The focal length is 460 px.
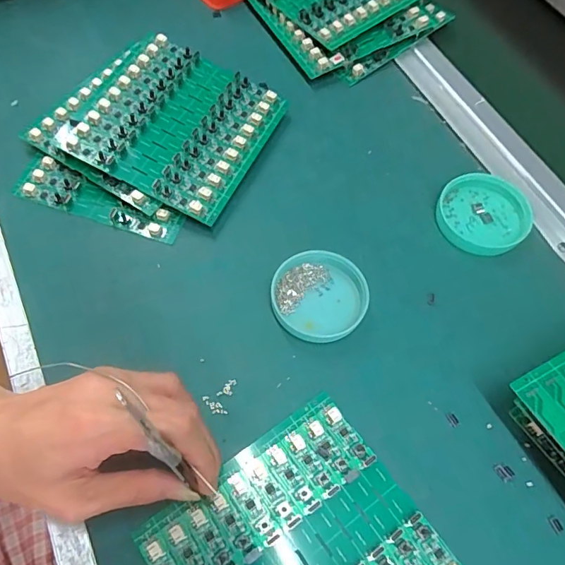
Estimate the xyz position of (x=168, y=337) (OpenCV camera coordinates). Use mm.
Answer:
(-77, 38, 301)

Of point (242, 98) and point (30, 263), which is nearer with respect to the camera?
point (30, 263)

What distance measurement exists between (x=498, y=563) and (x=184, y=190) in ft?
1.016

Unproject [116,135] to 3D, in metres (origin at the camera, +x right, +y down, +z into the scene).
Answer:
(-0.127, -0.109, 0.350)

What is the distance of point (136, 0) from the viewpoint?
493mm

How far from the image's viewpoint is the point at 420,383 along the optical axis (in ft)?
0.984

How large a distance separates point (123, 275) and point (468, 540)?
0.900ft

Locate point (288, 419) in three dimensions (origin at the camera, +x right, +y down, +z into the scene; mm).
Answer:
(3, 86, 281)

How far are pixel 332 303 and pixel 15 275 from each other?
8.82 inches

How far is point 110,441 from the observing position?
7.91 inches

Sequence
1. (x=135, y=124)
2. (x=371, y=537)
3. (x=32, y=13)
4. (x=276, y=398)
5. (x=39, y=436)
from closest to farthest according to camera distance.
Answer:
(x=39, y=436)
(x=371, y=537)
(x=276, y=398)
(x=135, y=124)
(x=32, y=13)

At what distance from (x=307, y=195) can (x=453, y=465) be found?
220 millimetres

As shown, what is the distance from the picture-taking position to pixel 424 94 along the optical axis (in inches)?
16.80

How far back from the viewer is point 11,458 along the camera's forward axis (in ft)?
0.674

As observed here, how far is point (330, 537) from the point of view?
251 mm

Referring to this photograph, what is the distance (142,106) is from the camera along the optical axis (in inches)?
14.44

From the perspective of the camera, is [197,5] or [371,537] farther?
[197,5]

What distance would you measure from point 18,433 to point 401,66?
1.405ft

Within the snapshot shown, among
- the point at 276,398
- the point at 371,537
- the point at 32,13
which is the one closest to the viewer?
the point at 371,537

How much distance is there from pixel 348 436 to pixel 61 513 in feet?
0.535

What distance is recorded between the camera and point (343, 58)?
430 mm

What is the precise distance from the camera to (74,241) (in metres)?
0.336

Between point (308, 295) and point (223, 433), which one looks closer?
point (223, 433)
